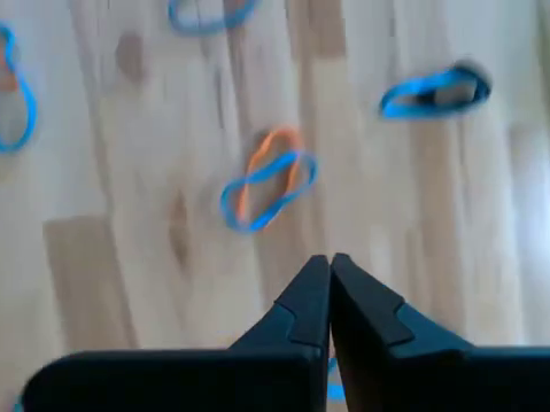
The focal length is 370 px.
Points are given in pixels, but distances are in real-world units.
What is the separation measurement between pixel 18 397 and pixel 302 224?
0.213 metres

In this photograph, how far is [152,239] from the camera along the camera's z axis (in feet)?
0.835

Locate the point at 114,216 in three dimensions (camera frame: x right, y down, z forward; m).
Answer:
(-0.105, 0.007, 0.250)

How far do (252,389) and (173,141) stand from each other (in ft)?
0.782

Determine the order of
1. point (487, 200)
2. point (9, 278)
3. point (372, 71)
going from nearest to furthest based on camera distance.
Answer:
1. point (9, 278)
2. point (372, 71)
3. point (487, 200)

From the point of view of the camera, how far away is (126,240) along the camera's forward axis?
252 mm

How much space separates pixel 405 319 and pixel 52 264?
0.800 ft

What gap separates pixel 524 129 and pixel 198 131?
0.270 metres

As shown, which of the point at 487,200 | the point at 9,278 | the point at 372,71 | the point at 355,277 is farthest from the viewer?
the point at 487,200

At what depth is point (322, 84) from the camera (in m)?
0.273

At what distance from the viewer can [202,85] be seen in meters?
0.258

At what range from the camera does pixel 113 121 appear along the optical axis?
249 mm

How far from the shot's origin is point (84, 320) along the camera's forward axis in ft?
0.815

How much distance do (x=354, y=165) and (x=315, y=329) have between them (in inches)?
9.01

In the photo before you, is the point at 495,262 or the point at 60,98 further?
the point at 495,262

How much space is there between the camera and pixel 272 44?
266mm

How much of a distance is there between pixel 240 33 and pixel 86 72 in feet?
0.341

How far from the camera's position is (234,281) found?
10.43 inches

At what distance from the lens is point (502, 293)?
30.4 centimetres

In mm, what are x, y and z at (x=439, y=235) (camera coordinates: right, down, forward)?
(133, 24, 293)

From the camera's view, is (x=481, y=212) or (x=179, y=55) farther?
(x=481, y=212)

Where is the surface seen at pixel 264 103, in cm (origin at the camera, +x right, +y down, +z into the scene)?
(-0.7, -7.3, 26.6)

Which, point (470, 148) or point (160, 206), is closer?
point (160, 206)
